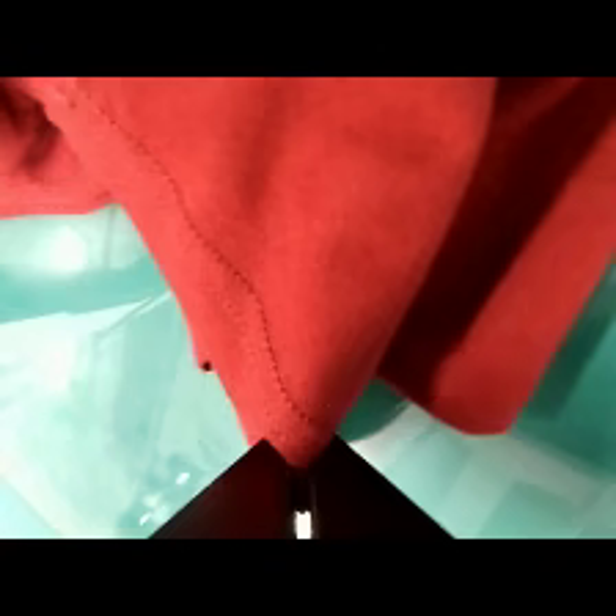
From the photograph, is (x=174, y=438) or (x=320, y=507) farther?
(x=174, y=438)

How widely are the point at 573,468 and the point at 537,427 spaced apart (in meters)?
0.01

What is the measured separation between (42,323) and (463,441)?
20.9cm

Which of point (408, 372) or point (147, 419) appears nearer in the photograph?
point (408, 372)

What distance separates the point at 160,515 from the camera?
0.951 feet

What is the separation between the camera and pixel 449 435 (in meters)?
0.18

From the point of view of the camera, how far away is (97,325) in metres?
0.28

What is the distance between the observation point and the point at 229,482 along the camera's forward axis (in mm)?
126

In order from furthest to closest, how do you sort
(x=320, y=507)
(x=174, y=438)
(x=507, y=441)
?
(x=174, y=438) > (x=507, y=441) > (x=320, y=507)

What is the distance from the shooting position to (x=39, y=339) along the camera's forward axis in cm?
31.1

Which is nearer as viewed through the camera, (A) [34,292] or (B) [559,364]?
(B) [559,364]

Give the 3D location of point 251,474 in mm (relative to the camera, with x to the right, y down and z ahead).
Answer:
(-3, 27, 129)

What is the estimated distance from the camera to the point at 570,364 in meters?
0.15

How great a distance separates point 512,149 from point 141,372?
0.570ft

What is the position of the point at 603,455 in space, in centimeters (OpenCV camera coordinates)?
(8.3, 2.8, 15.6)

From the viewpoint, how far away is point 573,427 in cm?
15.8

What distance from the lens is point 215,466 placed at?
0.832ft

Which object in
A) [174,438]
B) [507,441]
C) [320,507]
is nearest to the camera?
[320,507]

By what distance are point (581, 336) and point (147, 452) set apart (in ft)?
0.63

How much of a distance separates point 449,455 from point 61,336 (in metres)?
0.19

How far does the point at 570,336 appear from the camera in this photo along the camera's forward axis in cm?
15.2

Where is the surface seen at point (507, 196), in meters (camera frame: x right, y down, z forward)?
(0.056, -0.034, 0.146)

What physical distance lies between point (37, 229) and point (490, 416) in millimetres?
210
